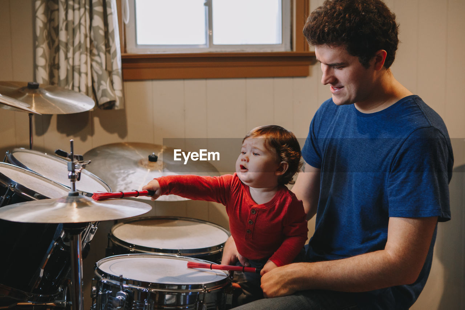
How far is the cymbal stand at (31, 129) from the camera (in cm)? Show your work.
Endpoints: (30, 113), (30, 149)
Real size ~ 15.1 cm
Size in pixels = 149 - 113 = 36 px
Focal length ~ 380 px
Depth = focal length * real size / size in pixels = 380 * 15.1 / 36 = 159.4 cm
